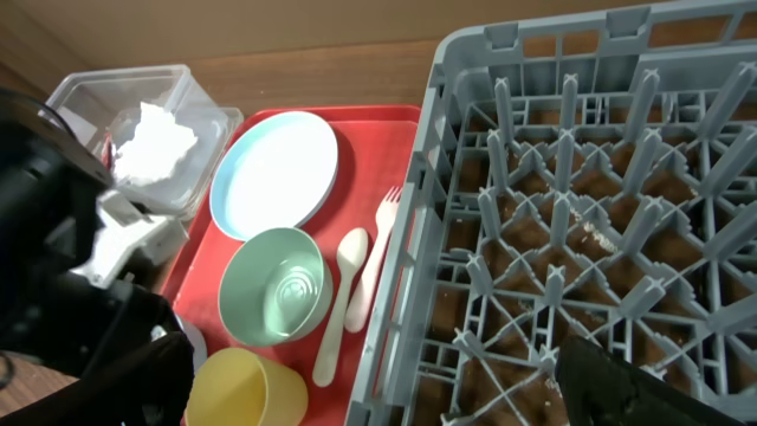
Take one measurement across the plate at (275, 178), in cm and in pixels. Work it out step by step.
Real size ≈ 18.6 cm
Edge pixels: (222, 230), (328, 124)
Size in the image = √((328 − 222)² + (230 − 124)²) = 150 px
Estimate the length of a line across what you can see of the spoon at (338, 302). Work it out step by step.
Real size ≈ 15.5 cm
Edge pixels: (318, 384), (357, 228)
Size in the image = √((357 − 318)² + (384 − 228)²) = 161 px
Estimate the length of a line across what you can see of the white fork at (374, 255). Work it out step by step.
Real size ≈ 15.6 cm
Edge pixels: (351, 332), (395, 187)
Size in the image = √((395 − 351)² + (332 − 187)²) = 152 px
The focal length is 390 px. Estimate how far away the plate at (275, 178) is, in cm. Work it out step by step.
Depth = focal length × real size / size in the image = 390 × 18.6 / 150 = 48.4 cm
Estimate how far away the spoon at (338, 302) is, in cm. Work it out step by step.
Depth = focal length × real size / size in the image = 390 × 15.5 / 161 = 37.5 cm
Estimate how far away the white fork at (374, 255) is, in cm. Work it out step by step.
Depth = focal length × real size / size in the image = 390 × 15.6 / 152 = 40.0 cm
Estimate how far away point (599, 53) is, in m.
0.333
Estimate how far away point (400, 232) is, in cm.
28.5
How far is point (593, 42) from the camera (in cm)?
33.4
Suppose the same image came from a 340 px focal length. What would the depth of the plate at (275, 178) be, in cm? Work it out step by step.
Depth = focal length × real size / size in the image = 340 × 18.6 / 150 = 42.2 cm
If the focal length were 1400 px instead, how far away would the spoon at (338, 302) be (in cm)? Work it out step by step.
Depth = focal length × real size / size in the image = 1400 × 15.5 / 161 = 134.8 cm
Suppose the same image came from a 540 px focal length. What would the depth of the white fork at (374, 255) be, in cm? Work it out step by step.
Depth = focal length × real size / size in the image = 540 × 15.6 / 152 = 55.4 cm
